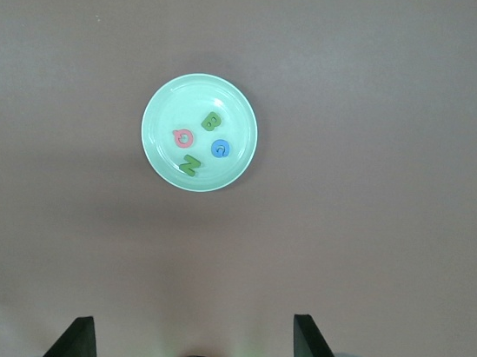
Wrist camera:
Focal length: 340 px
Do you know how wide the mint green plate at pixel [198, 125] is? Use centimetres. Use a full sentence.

The mint green plate at pixel [198, 125] is roughly 19.6cm across.

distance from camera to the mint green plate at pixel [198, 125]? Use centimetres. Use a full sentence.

The z-distance from the camera to the mint green plate at pixel [198, 125] is 58.8cm.

